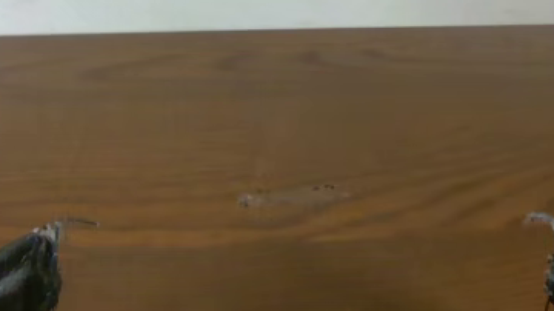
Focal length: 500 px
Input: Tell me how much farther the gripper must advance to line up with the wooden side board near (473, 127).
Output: That'd be 33.4 centimetres.
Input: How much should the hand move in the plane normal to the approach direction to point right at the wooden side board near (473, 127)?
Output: Shift 16.2 centimetres right and 13.8 centimetres down.
